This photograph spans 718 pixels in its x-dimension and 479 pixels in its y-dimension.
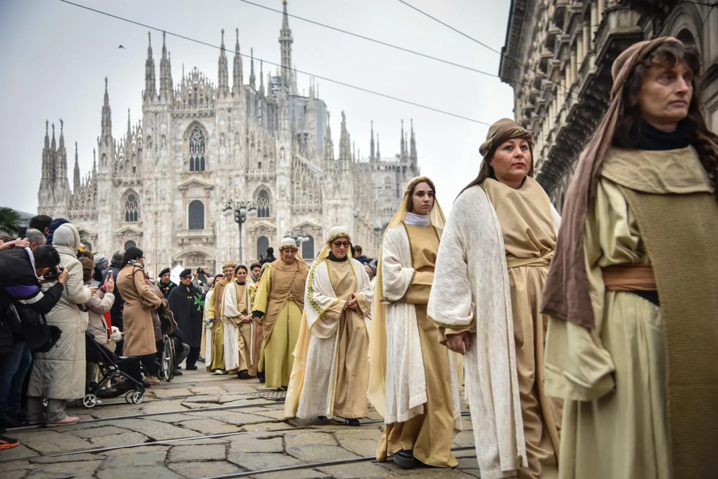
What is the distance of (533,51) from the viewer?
29.7m

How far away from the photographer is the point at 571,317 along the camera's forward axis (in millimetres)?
2570

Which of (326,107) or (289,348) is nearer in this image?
(289,348)

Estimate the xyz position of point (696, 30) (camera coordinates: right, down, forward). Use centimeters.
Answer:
(459, -284, 1102)

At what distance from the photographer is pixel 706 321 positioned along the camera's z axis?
7.96 feet

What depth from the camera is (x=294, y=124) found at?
69.3 meters

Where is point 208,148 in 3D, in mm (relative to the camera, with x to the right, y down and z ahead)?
(-9410, -5712, 50719)

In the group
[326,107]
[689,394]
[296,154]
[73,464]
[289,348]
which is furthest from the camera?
[326,107]

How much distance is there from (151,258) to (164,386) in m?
40.3

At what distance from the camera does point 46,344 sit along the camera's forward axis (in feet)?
21.6

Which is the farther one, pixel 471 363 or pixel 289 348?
pixel 289 348

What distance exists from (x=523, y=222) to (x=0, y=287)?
13.4 ft

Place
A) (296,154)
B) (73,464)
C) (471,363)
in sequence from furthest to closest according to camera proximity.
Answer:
(296,154) > (73,464) > (471,363)

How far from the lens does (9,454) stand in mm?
5727

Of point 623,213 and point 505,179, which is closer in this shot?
point 623,213

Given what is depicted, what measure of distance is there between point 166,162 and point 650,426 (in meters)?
50.1

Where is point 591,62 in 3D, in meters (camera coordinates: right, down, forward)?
(4.99, -3.80, 17.38)

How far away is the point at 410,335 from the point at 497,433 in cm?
161

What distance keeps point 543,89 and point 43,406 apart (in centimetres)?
2208

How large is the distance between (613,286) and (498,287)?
4.22 feet

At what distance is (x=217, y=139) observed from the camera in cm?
5056

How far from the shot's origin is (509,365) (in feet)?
12.3

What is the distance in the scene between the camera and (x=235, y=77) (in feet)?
167
